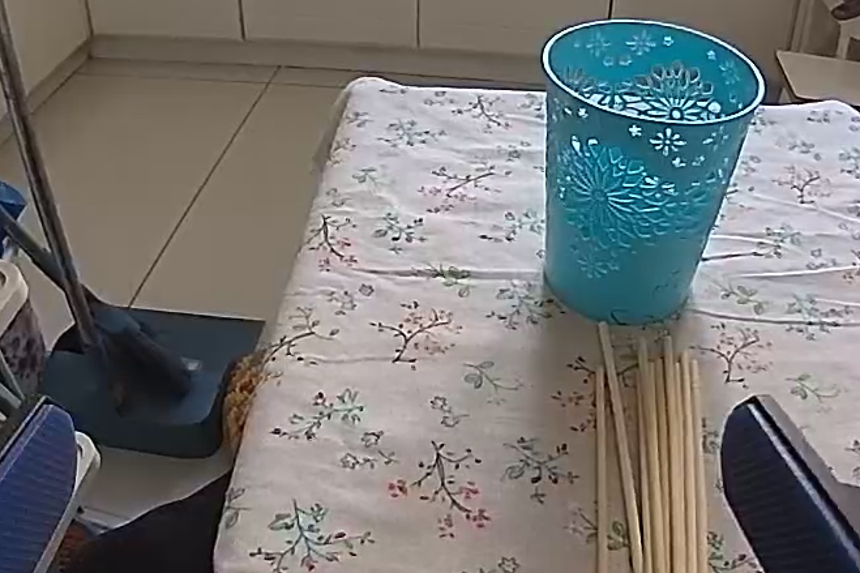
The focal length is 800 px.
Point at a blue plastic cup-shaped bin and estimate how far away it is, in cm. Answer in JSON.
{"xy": [628, 145], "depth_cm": 41.1}
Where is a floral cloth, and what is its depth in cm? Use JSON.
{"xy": [410, 511], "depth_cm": 37.9}
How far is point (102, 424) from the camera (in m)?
0.888
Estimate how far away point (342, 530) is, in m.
0.369
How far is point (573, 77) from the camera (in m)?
0.486
